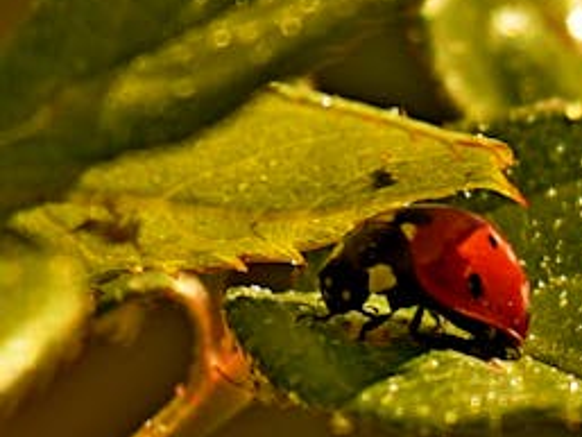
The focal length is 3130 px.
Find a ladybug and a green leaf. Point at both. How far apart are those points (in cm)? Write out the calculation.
Ladybug: at (433, 275), depth ≈ 10.2 cm
Green leaf: at (261, 186), depth ≈ 8.9 cm
Offset in the image plane ≈ 0.5 cm
Depth offset = 10.2 - 8.9 = 1.3 cm
Distance = √(offset in the image plane² + depth offset²) = √(0.5² + 1.3²) = 1.4 cm
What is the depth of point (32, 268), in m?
0.090
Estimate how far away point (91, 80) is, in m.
0.092
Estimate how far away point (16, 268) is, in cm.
9.0
